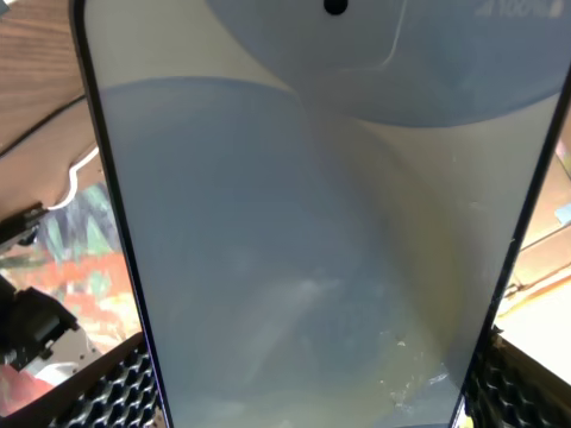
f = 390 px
[INFO] further back: the spot at pixel (244, 139) or the spot at pixel (562, 321): the spot at pixel (562, 321)
[INFO] camera-to-spot at pixel (496, 187) distance: 6.6cm
[INFO] closest between the spot at pixel (439, 322) and the spot at pixel (343, 45): the spot at pixel (343, 45)
[INFO] the spot at pixel (344, 319) range from camera: 8.0cm
[INFO] the spot at pixel (200, 302) distance from lens: 7.9cm
[INFO] the spot at pixel (244, 139) ↔ the spot at pixel (344, 319) distance: 4.2cm
